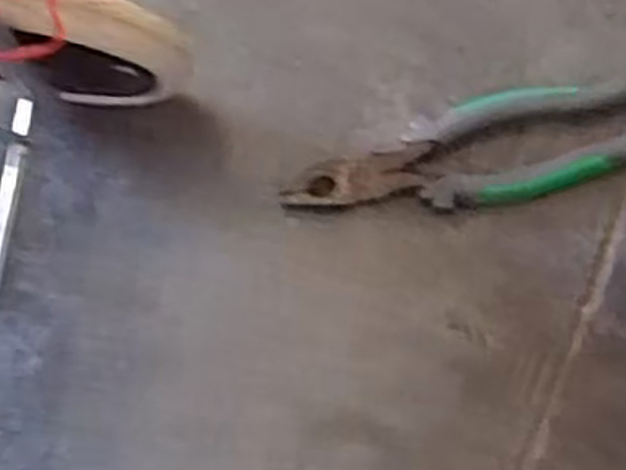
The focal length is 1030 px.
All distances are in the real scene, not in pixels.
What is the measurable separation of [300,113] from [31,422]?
0.758 ft

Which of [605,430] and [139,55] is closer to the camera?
[139,55]

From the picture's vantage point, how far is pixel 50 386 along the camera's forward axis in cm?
58.2

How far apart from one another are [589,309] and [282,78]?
22.3 centimetres

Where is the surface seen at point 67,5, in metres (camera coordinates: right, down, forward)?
(-0.112, -0.105, 0.474)

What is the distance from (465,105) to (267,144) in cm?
11.6

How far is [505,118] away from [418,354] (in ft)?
0.470

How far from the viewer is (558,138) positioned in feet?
1.955

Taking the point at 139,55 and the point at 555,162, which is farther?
the point at 555,162

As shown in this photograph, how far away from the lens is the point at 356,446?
0.566 meters

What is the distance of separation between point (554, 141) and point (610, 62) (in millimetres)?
58

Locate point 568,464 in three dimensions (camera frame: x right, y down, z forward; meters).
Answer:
(0.140, 0.126, 0.563)

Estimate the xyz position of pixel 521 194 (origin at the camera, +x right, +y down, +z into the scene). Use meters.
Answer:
(0.119, -0.023, 0.585)

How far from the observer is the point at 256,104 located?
1.994ft

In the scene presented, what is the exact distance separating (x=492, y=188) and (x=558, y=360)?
0.104 meters

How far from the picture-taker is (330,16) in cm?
61.3

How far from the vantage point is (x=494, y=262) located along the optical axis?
58.8 cm

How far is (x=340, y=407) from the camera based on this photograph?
570 millimetres

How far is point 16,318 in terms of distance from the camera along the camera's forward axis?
0.589 meters

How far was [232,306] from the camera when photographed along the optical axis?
0.583m
